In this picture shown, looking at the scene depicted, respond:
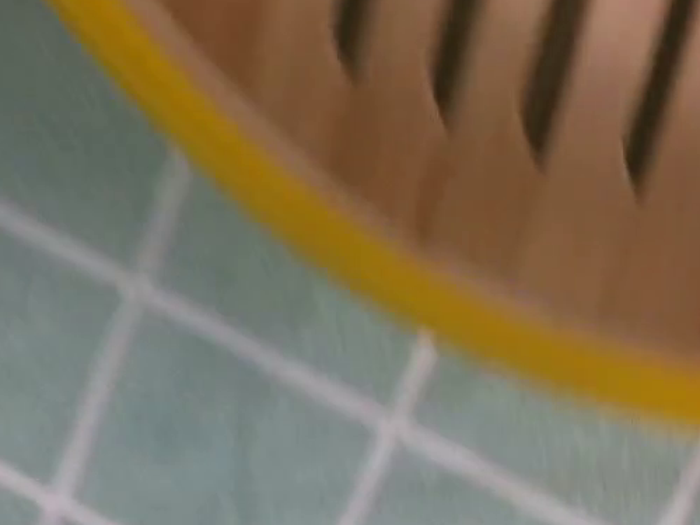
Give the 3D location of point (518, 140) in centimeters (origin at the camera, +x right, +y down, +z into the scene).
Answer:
(2.4, -1.7, 18.2)

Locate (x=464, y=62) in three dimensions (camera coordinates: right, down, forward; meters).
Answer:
(0.016, -0.029, 0.183)

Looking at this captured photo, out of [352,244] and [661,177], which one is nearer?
[352,244]

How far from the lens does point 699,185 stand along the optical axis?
179 millimetres

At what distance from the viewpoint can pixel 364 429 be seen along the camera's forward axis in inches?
8.56

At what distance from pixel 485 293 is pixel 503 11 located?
4.8 centimetres

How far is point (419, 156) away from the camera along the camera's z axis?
7.25 inches

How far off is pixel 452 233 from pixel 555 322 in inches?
1.50

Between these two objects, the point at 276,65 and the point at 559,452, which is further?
the point at 559,452

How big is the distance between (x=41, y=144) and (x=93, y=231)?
0.055 ft

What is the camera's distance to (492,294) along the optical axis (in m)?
0.150

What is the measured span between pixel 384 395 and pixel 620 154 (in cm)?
6.2

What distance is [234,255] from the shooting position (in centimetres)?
21.7

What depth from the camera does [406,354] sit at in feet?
0.704

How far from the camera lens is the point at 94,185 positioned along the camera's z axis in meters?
0.218

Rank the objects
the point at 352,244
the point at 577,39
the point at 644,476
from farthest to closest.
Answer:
1. the point at 644,476
2. the point at 577,39
3. the point at 352,244

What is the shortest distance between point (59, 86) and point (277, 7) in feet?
0.167

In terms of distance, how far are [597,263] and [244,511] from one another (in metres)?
0.081

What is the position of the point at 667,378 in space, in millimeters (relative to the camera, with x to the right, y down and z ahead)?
(37, 14, 147)

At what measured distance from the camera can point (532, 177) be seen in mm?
183

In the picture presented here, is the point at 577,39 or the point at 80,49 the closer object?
the point at 577,39

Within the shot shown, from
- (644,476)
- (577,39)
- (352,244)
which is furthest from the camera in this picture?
(644,476)

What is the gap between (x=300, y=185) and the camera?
5.81 inches
